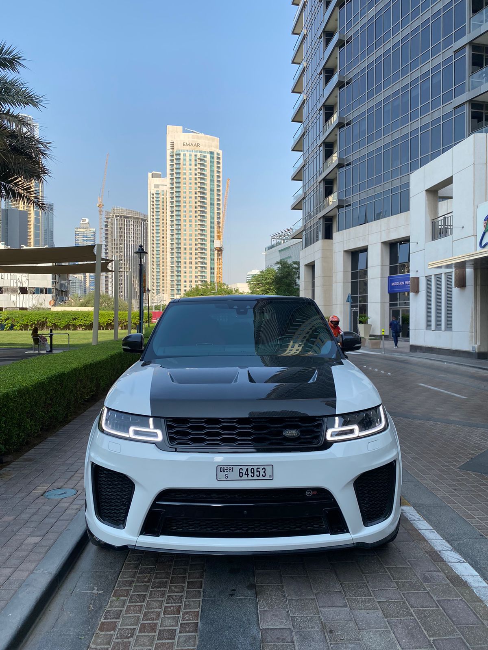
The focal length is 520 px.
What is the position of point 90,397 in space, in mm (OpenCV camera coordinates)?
(-3003, 1432, 10156)

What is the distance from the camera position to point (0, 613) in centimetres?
263

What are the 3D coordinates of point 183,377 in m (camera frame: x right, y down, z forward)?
(-0.39, 0.34, 3.35)

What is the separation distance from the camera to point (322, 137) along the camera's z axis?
160 feet

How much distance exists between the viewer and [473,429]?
7570 millimetres

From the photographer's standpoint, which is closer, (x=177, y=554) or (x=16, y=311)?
(x=177, y=554)

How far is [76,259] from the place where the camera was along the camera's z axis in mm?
19578

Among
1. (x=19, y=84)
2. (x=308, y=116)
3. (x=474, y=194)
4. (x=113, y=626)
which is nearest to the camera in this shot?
(x=113, y=626)

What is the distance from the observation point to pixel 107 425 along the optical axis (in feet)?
10.1

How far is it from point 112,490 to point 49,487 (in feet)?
7.21

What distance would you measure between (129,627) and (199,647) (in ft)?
1.35

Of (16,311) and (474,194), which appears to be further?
(16,311)

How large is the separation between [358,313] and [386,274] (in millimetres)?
5868

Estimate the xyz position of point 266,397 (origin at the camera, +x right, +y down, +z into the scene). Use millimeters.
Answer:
(125, 413, 2928)

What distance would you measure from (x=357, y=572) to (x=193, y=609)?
1045 mm

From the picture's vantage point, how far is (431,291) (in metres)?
24.7

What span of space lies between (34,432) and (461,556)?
502 centimetres

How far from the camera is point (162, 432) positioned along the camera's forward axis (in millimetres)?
2857

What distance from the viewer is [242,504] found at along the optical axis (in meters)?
2.72

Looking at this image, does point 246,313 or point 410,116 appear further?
point 410,116

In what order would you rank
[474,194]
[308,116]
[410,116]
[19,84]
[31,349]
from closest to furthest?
[19,84], [474,194], [31,349], [410,116], [308,116]

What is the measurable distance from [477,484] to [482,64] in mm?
29401

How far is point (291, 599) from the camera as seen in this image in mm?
2877
